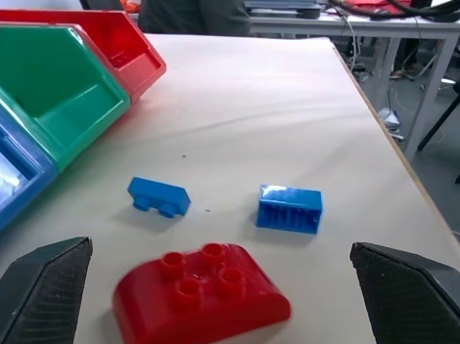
Suppose a straight sweep across the picture passes the blue block near (288, 208) and then the red block near (179, 303). Does it end on the left or right side?
A: left
B: right
Answer:
A
With view-space z negative in front of the camera, would the red block near (179, 303) or the blue block near (288, 208) have a z of smaller magnitude? Choose the blue block near (288, 208) or the red block near (179, 303).
A: the blue block
B: the red block
Answer:
B
Supposing the image were spun a quarter turn twice, would the blue block near (288, 208) lie to the right or left of the red block near (179, 303)?
A: left
B: right
Answer:
A
